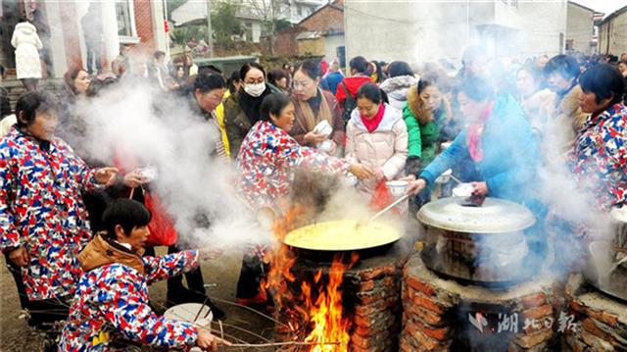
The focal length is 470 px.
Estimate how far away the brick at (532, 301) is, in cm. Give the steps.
Edge pixels: (521, 303), (547, 296)
True span ~ 17.2 cm
Span in pixels = sqrt((547 - 521)**2 + (303 - 296)**2) = 27 px
Depth = focal length * true span / span in pixels = 470 * 17.2 / 27 = 299.4 cm
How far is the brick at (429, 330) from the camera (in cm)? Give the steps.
Edge pixels: (405, 326), (448, 335)
True span ~ 31.3 cm
Span in pixels = sqrt((448 - 405)**2 + (335 - 326)**2) = 44 px
Depth = focal length * true span / span in pixels = 470 * 31.3 / 44 = 334.3 cm
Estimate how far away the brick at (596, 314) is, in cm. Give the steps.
Edge pixels: (570, 303), (617, 323)
True span ~ 30.5 cm
Span in pixels = sqrt((617 - 570)**2 + (323 - 303)**2) = 51 px
Depth = focal length * true span / span in pixels = 470 * 30.5 / 51 = 281.1 cm
